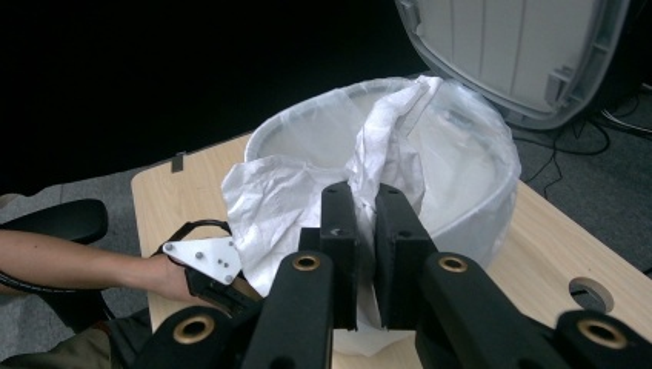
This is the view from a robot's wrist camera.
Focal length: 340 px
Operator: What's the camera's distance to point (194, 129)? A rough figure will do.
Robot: About 1.4 m.
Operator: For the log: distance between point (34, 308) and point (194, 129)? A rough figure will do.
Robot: About 0.8 m.
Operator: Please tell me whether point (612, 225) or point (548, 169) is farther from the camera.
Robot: Point (548, 169).
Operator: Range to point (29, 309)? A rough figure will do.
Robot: About 1.2 m.
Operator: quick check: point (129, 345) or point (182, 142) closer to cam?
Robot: Point (129, 345).
